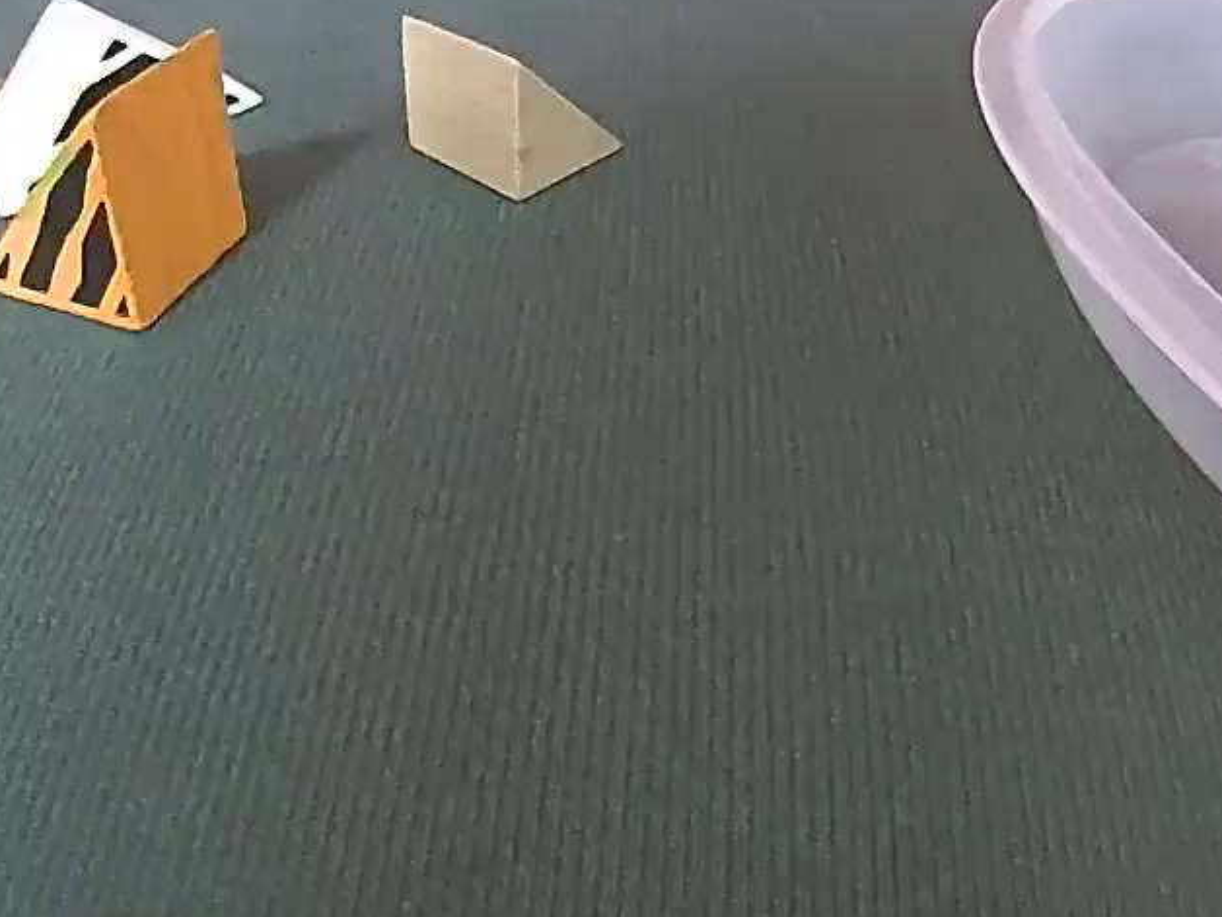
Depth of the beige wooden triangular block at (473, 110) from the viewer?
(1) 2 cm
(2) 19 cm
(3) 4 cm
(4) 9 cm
(2) 19 cm
